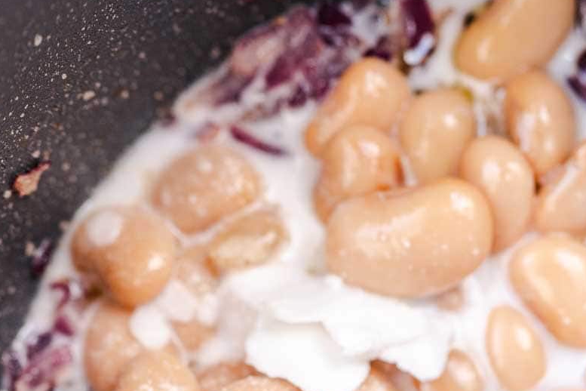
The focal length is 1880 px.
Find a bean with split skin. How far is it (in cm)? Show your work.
Pixel: (409, 238)
Opposite edges: (327, 254), (491, 223)
Span in pixels = sqrt((491 - 327)**2 + (254 - 223)**2) = 167 px
True span ~ 2.6 cm
Depth = focal length * true span / span in pixels = 1880 * 2.6 / 167 = 29.3 cm
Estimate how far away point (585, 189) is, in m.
0.299
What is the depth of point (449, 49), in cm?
31.5
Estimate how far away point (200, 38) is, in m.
0.303
